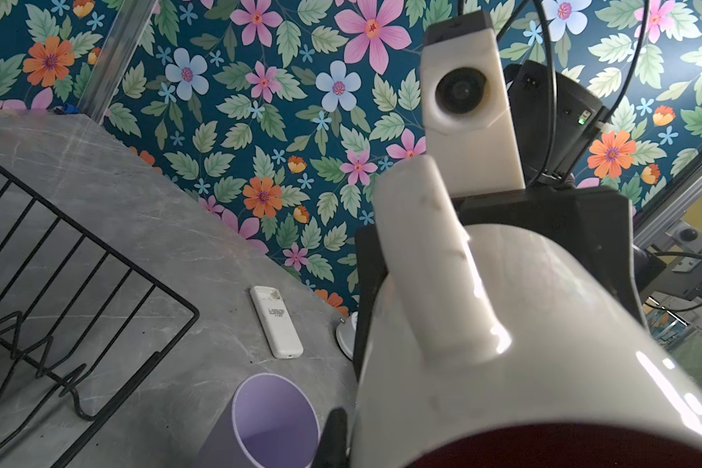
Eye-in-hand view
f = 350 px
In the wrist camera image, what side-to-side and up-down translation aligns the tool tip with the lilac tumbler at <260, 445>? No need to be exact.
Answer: 10cm left; 25cm down
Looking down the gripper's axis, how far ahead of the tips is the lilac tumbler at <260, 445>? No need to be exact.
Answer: 16cm
